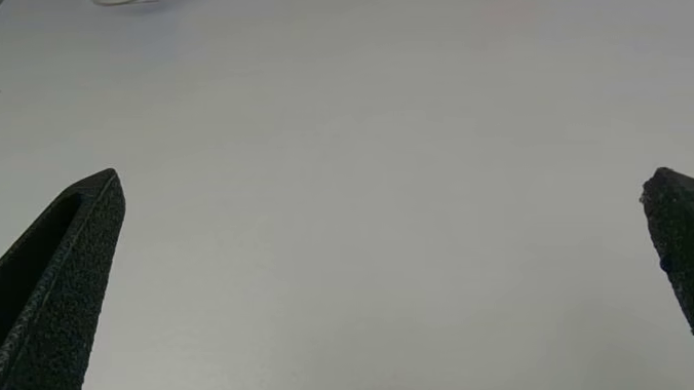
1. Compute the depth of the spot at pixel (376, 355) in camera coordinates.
Close to 25.8 centimeters.
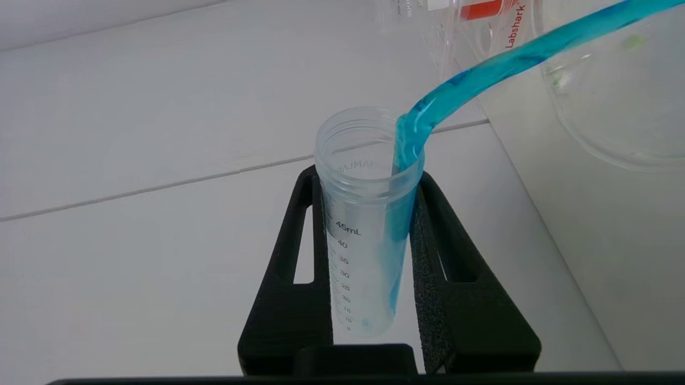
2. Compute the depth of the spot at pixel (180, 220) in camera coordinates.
Close to 38.7 centimeters.
